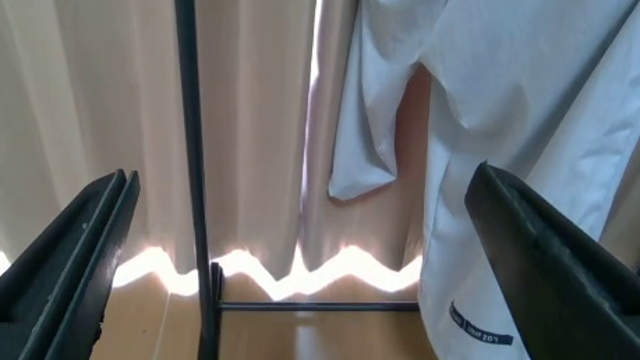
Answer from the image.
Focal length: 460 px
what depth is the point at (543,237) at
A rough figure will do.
0.16 m
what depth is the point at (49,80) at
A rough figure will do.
0.70 m
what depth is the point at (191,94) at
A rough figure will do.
0.62 m
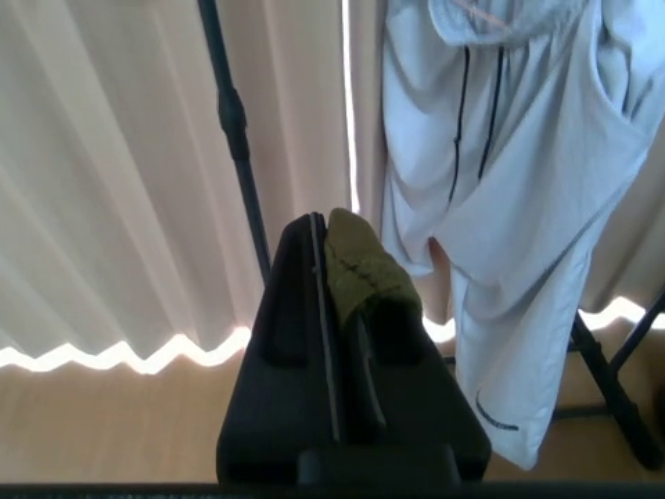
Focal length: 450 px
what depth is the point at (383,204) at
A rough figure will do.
0.90 m
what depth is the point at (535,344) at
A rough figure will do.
0.63 m
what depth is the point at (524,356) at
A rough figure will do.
0.65 m
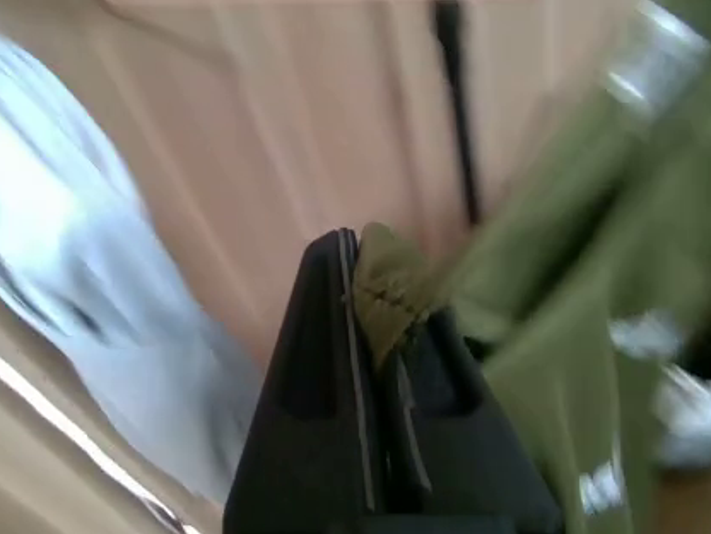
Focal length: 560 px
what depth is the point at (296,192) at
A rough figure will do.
0.77 m
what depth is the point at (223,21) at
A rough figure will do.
0.61 m
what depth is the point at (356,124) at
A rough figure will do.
0.78 m
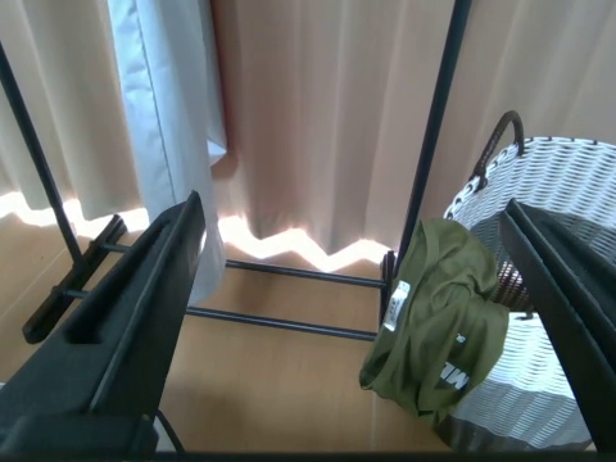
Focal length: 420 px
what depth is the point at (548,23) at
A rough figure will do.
0.70 m
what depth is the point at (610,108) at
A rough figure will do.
0.77 m
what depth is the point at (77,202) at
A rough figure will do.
1.08 m
